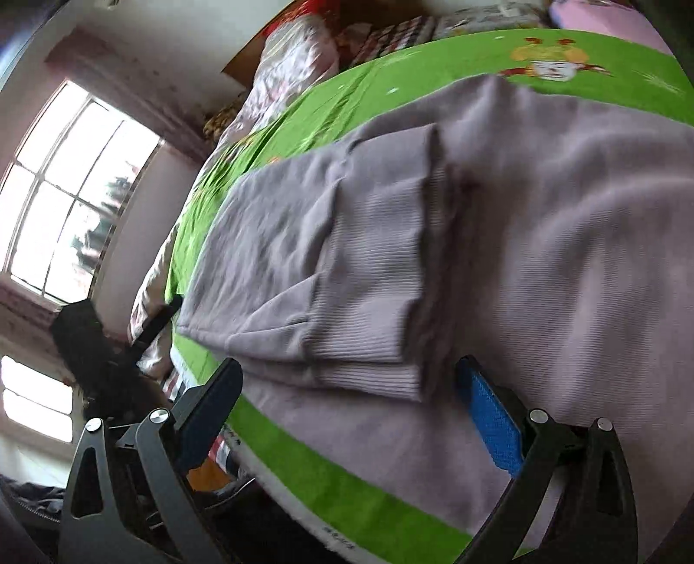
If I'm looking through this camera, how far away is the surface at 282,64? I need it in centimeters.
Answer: Approx. 89.8 cm.
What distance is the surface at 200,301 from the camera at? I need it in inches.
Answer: Approx. 9.3 in.
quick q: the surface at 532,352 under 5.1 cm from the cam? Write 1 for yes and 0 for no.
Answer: 0
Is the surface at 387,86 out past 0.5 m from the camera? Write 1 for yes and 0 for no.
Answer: 0
